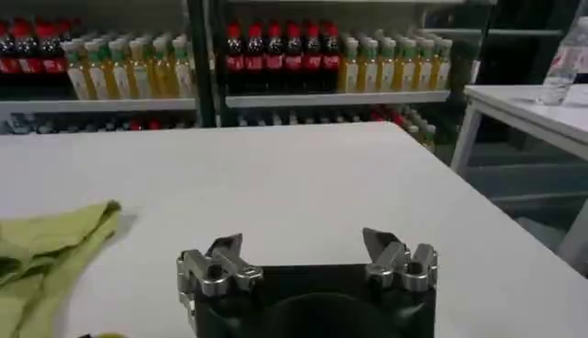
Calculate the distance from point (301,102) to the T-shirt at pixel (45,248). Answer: It comes to 96.4 cm.
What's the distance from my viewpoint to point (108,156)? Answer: 55.2 cm, roughly.
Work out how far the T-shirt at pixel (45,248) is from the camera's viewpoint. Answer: 32.9 cm, roughly.
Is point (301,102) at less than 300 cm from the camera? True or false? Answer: true
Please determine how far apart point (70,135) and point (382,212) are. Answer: About 64.5 cm.
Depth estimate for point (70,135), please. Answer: The camera is 63.1 cm from point (70,135).
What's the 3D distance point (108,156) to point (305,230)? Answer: My estimate is 40.6 cm.
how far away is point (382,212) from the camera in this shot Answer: 41.9 cm.
